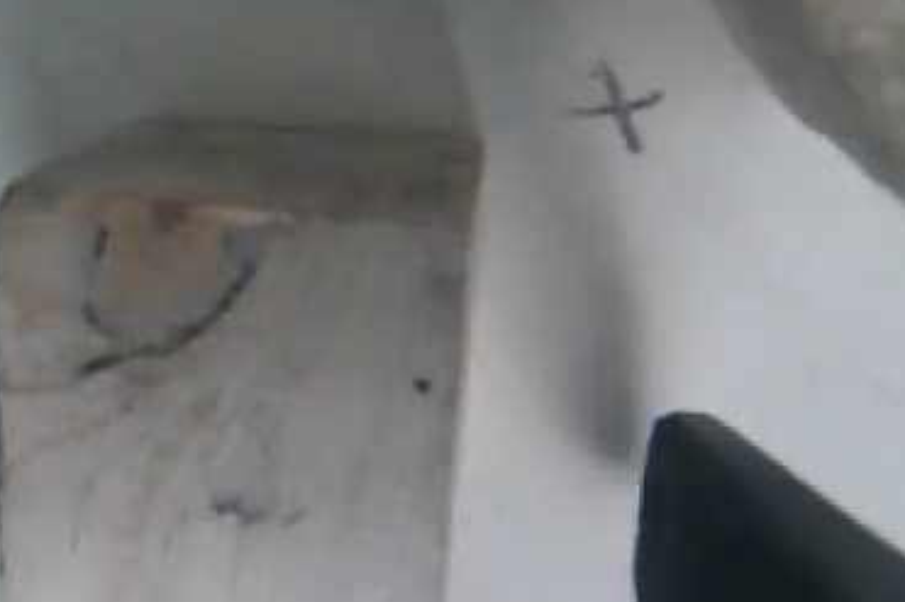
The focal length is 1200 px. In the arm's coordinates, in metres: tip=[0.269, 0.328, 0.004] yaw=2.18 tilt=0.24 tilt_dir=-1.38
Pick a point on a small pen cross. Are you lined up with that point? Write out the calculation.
Small pen cross: pixel (620, 108)
Spot straight below the gripper: (286, 484)
Error right in the picture ~ 0.030 m
Error up in the picture ~ 0.036 m
Picture right, in the arm's axes = (cos(yaw), sin(yaw)) = (cos(2.18), sin(2.18)) = (-0.572, 0.820)
Picture up, in the arm's axes = (-sin(yaw), cos(yaw)) = (-0.820, -0.572)
Move = error right * picture right + error up * picture up = 0.030 * (-0.572, 0.820) + 0.036 * (-0.820, -0.572) = (-0.047, 0.004) m
New position = tip + move = (0.269, 0.328) + (-0.047, 0.004) = (0.222, 0.332) m
Length of the move = sqrt((-0.047)**2 + 0.004**2) = 0.047 m
Lined up (within 0.02 m)? 0.047 >= 0.02, so no
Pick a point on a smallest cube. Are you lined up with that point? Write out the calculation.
Smallest cube: pixel (230, 410)
Spot straight below the gripper: (286, 484)
Error right in the picture ~ -0.002 m
Error up in the picture ~ 0.017 m
Picture right, in the arm's axes = (cos(yaw), sin(yaw)) = (cos(2.18), sin(2.18)) = (-0.572, 0.820)
Picture up, in the arm's axes = (-sin(yaw), cos(yaw)) = (-0.820, -0.572)
Move = error right * picture right + error up * picture up = -0.002 * (-0.572, 0.820) + 0.017 * (-0.820, -0.572) = (-0.013, -0.011) m
New position = tip + move = (0.269, 0.328) + (-0.013, -0.011) = (0.256, 0.317) m
Length of the move = sqrt((-0.013)**2 + (-0.011)**2) = 0.017 m
Lined up (within 0.02 m)? 0.017 < 0.02, so yes
